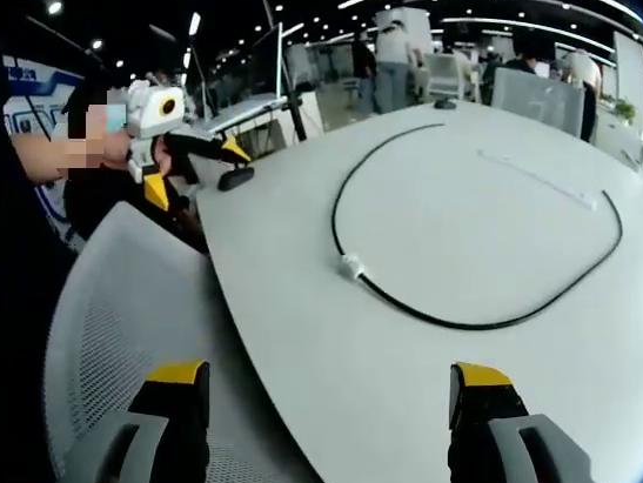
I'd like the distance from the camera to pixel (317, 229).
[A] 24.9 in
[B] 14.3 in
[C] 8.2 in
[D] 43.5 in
B
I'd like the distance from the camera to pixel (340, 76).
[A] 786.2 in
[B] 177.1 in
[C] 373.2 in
B
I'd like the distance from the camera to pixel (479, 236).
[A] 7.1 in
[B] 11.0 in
B
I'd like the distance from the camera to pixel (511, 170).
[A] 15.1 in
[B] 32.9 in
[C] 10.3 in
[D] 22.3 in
A
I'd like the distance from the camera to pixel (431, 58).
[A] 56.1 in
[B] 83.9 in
B
